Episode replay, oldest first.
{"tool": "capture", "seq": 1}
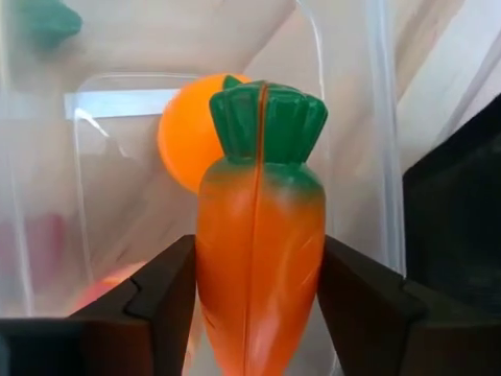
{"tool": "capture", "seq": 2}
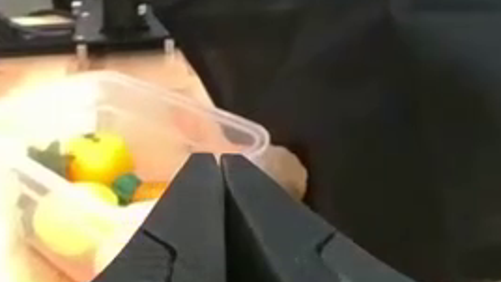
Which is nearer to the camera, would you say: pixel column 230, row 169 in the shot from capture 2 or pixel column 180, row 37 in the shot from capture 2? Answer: pixel column 230, row 169 in the shot from capture 2
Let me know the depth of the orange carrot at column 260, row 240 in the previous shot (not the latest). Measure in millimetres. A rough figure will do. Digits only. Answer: 85
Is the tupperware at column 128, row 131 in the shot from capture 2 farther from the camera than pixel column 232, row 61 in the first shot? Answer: Yes.
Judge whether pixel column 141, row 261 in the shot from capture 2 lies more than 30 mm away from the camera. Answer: Yes.
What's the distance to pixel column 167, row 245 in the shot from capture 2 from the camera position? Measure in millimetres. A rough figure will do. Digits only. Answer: 71
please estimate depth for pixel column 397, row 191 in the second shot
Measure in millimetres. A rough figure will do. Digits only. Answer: 289
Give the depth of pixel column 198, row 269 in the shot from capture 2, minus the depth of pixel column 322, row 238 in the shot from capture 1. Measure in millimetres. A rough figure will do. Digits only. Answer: -25
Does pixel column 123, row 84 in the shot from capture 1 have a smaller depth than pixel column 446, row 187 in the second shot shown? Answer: Yes.
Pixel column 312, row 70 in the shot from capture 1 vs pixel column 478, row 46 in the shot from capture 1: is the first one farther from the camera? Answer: No.
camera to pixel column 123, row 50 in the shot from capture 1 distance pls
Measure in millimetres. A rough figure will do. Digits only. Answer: 162
